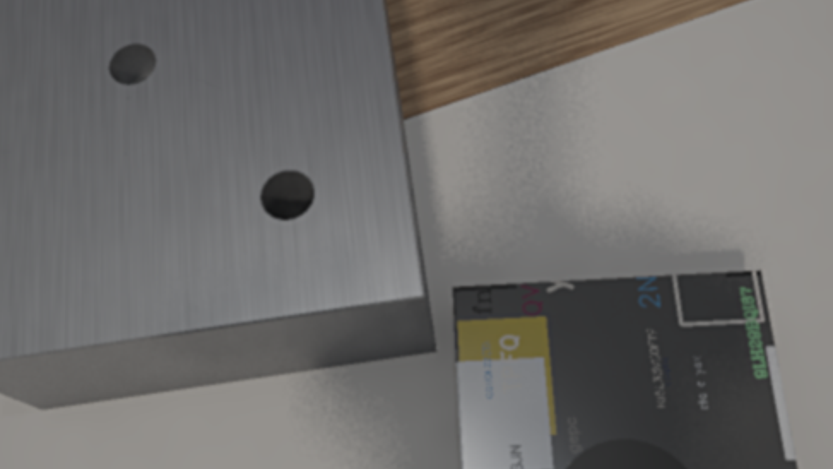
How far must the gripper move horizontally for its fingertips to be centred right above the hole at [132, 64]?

Around 13 cm

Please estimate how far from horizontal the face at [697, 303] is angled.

Around 0 degrees

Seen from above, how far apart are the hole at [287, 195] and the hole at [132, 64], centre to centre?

Around 5 cm

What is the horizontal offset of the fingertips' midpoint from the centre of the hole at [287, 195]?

Around 8 cm

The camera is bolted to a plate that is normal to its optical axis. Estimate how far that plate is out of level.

Around 22 degrees

